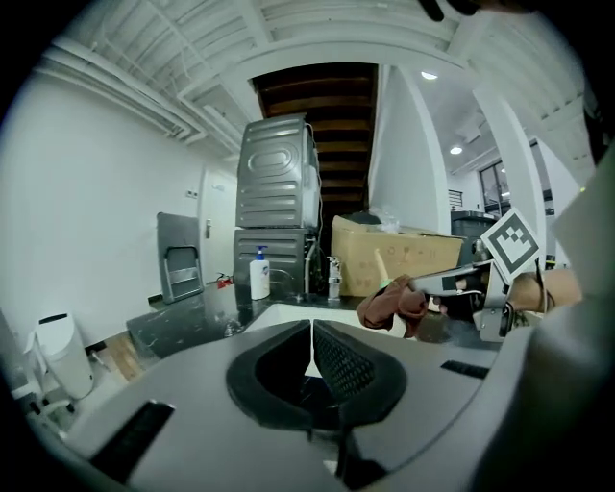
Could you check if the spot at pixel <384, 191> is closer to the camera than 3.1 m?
yes
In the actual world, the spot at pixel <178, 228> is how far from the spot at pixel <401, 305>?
approximately 2320 mm
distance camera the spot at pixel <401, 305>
approximately 215 mm
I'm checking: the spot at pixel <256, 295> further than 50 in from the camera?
no
